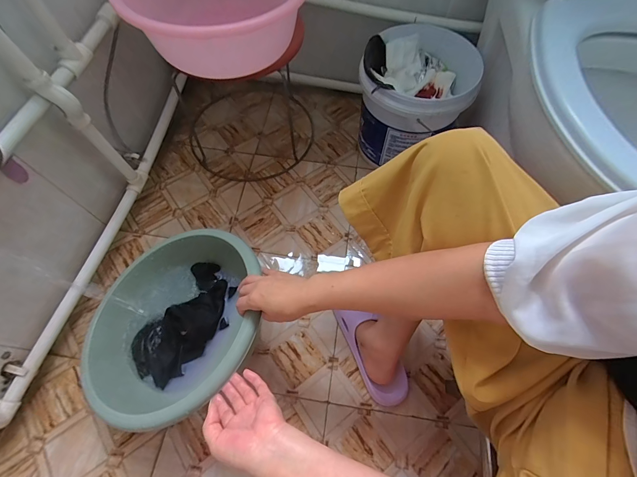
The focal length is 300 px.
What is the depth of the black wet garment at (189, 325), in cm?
59.6
